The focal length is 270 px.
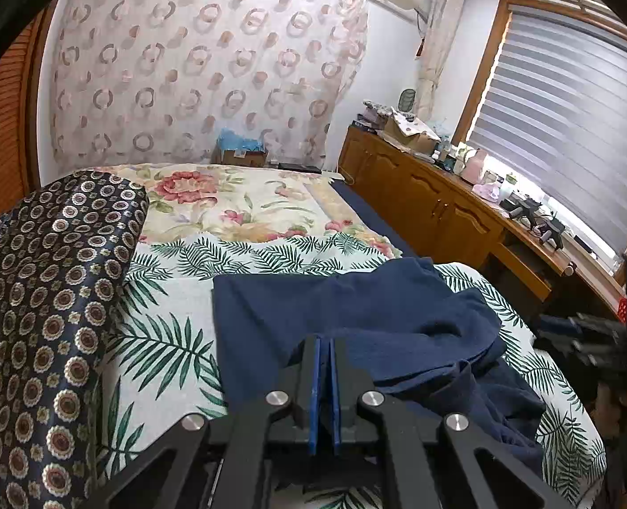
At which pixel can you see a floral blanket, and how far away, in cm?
[230,200], 100.3 cm

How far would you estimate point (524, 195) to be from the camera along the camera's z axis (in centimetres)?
121.6

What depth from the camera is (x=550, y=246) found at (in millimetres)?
999

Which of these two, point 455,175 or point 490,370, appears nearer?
point 490,370

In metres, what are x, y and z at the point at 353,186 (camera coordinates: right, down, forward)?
(0.316, -0.546, 2.136)

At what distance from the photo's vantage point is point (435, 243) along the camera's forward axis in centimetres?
144.9

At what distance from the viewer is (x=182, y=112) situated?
1507mm

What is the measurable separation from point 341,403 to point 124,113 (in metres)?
2.022

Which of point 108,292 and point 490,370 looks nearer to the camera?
point 108,292

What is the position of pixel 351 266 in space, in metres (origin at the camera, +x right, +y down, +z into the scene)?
(0.100, 0.032, 0.713)

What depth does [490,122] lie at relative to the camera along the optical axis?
1.450 meters

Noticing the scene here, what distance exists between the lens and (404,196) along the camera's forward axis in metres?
1.650

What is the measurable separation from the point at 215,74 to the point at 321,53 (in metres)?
0.756

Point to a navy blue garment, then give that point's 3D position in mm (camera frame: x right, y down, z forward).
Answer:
(372, 315), at (56, 58, 252)

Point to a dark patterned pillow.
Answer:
[48,333]

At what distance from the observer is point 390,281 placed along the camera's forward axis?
29.3 centimetres

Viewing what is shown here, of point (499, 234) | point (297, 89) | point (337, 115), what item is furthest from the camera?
point (337, 115)

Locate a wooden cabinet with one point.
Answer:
[439, 200]

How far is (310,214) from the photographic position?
3.464 ft

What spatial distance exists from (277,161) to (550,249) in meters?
1.839

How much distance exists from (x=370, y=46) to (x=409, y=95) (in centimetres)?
54.4
